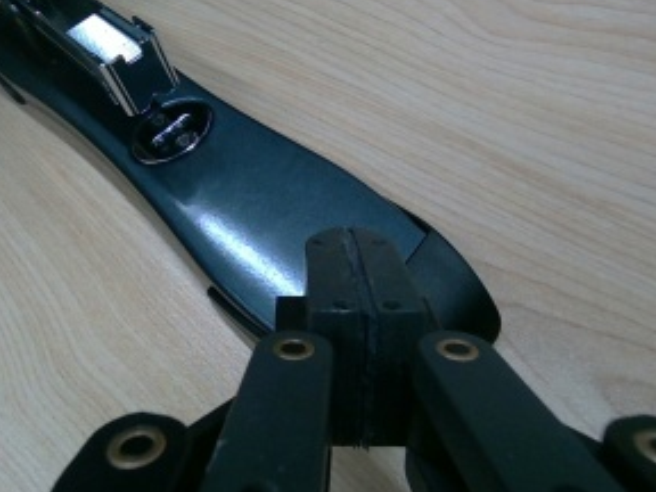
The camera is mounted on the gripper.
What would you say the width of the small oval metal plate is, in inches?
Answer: Approximately 0.9 inches.
